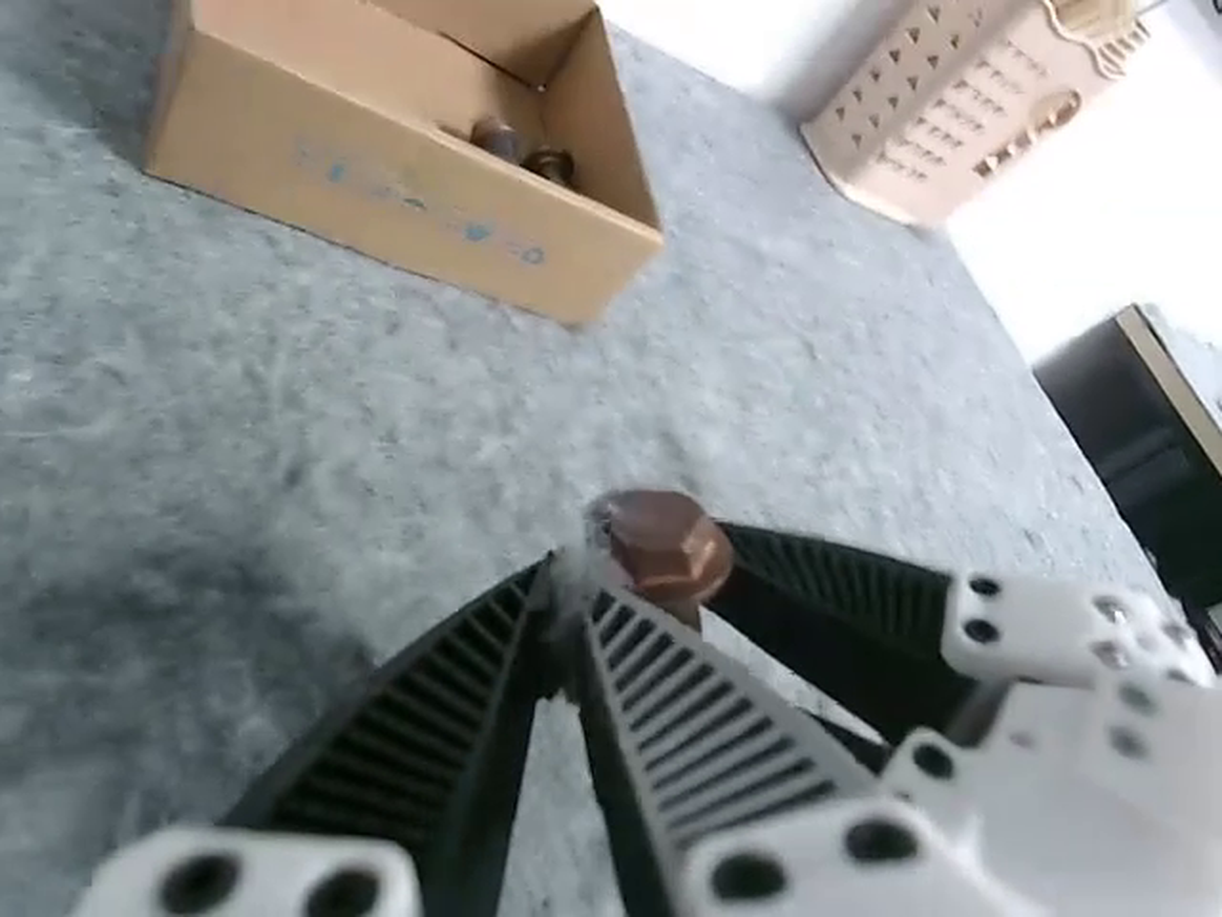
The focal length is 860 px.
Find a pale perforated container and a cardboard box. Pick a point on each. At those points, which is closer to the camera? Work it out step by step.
Pale perforated container: pixel (953, 86), depth ≈ 55.0 cm
Cardboard box: pixel (365, 169), depth ≈ 24.9 cm
Compare the depths: 24.9 < 55.0
Answer: cardboard box
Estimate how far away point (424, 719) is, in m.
0.098
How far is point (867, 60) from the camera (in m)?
0.598
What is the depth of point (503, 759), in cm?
10.3
